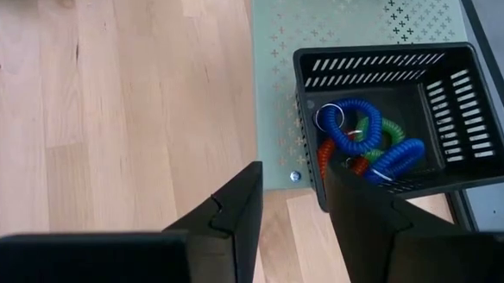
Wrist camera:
> how far till the fingertips are even with the black basket located at <444, 136>
[mm] No need to be exact.
132 millimetres
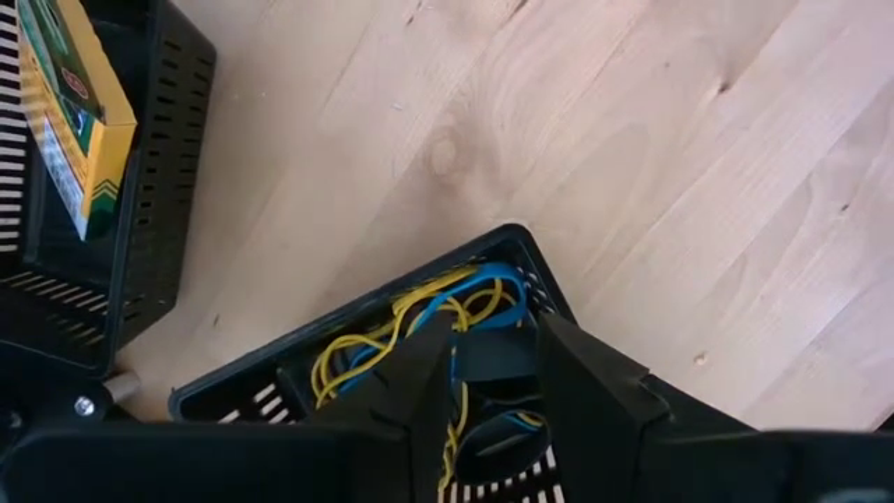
> how far till the fingertips are even with the yellow-green box located at <77, 119>
[mm] No need to be exact.
69 millimetres
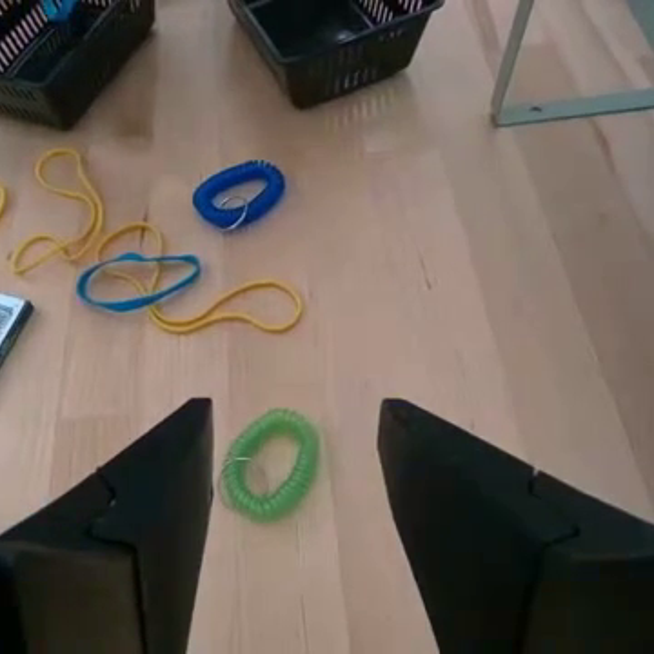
> how far till the fingertips are even with the green coil located at <269, 460>
[mm] No need to be exact.
154 millimetres
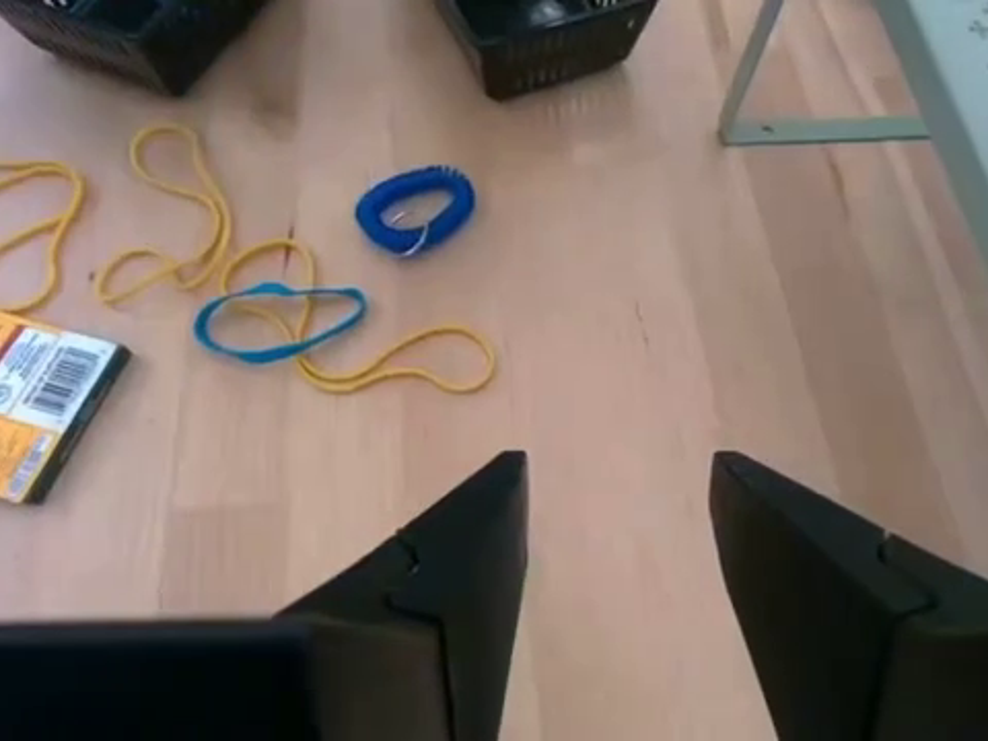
> how far till the fingertips are even with the black tray located at <550, 42>
[mm] No need to be exact.
284 millimetres
